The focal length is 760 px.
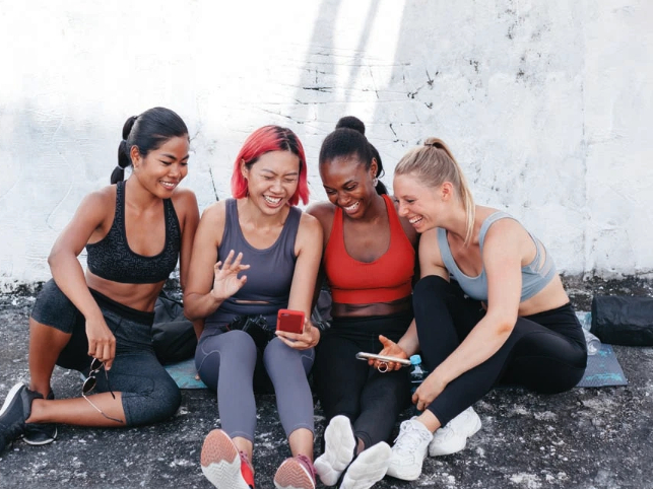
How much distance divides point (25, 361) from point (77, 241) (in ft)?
3.65

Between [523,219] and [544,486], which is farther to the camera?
[523,219]

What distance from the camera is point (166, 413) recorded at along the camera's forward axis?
326 cm

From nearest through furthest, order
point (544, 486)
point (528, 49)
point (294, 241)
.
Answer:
point (544, 486), point (294, 241), point (528, 49)

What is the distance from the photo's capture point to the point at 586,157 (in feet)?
15.0

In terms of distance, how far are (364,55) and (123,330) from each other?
216 cm

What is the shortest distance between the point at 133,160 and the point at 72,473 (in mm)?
1349

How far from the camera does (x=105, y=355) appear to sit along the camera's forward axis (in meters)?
3.08

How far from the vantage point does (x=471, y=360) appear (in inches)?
117

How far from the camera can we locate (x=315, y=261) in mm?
3401

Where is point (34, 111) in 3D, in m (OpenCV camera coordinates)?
(-1.75, -0.80, 4.47)

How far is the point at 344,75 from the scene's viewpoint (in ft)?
14.7

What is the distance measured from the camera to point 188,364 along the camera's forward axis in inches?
155

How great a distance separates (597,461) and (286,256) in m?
1.53

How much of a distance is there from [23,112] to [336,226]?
2182mm

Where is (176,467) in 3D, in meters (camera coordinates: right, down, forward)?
(-0.60, 0.89, 3.00)

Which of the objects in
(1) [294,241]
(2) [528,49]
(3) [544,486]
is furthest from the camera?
(2) [528,49]

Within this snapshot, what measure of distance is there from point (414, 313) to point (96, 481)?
1.46 m

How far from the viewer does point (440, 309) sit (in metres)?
3.22

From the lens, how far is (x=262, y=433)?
3.26 metres

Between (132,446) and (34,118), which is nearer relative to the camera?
(132,446)

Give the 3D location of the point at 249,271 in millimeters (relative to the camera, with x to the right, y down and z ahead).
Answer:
(-349, 122, 3417)

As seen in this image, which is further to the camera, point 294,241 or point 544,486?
point 294,241
